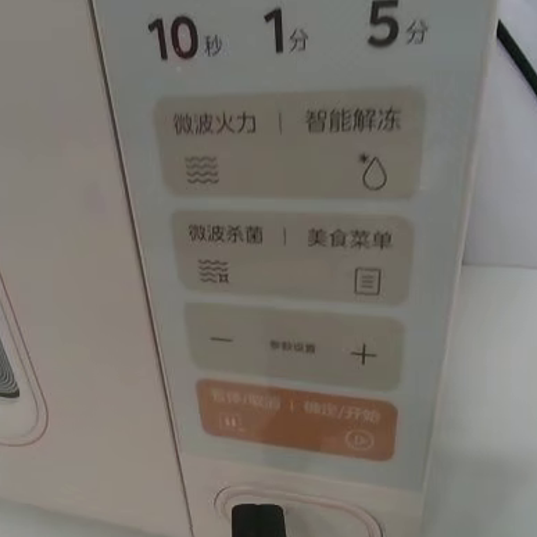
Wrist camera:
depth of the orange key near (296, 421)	16.1 centimetres
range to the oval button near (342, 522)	17.9 centimetres
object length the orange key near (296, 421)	5.8 centimetres
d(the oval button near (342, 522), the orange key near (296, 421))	4.4 centimetres
